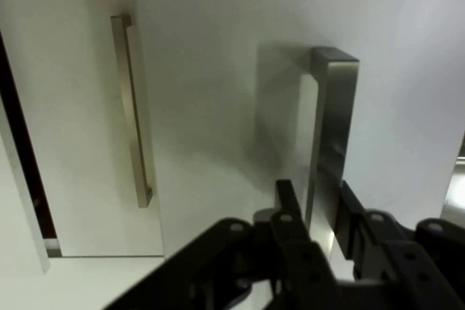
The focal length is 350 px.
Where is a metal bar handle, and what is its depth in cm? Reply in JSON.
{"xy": [119, 21], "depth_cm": 36.7}
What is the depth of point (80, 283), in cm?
57.5
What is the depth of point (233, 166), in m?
0.187
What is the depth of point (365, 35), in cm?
15.8
